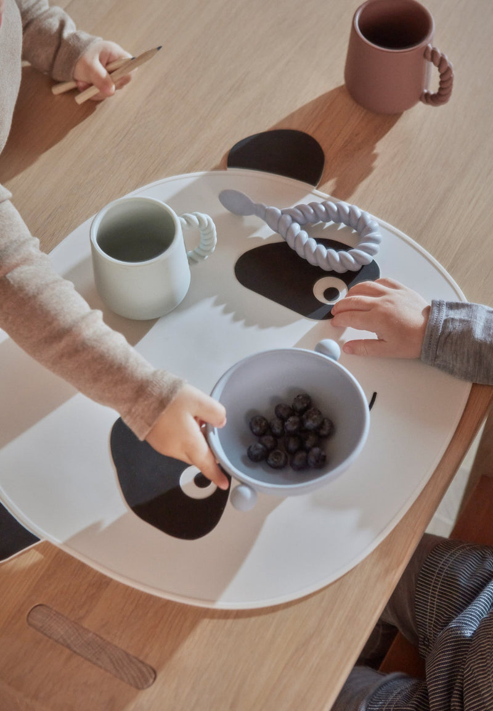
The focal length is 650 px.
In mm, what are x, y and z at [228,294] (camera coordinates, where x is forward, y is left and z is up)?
(701, 19, 65)

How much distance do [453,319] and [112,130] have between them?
1.56 feet

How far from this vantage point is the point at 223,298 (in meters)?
0.70

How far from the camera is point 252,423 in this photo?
59cm

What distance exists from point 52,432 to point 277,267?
0.95 ft

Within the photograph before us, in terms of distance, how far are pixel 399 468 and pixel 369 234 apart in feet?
0.83

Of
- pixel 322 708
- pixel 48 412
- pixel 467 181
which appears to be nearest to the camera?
pixel 322 708

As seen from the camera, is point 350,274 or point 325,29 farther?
point 325,29

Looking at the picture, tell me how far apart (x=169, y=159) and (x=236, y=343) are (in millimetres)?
267

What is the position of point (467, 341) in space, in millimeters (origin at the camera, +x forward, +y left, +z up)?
(636, -215, 13)

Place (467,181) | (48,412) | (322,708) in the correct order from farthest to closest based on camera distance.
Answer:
1. (467,181)
2. (48,412)
3. (322,708)

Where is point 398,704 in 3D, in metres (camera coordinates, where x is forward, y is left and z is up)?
(0.69, -0.16, -0.37)

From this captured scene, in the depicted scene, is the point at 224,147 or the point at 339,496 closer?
the point at 339,496

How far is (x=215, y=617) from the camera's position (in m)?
0.56

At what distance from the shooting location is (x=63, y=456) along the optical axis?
62 centimetres

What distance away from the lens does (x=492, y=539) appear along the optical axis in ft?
2.69

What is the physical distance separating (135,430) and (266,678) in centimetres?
23

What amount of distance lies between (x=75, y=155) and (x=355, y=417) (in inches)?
19.2

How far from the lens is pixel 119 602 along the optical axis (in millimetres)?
568

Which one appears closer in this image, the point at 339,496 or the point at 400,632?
the point at 339,496

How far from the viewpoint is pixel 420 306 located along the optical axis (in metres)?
0.67

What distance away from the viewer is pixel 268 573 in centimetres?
57

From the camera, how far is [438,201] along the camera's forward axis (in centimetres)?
76
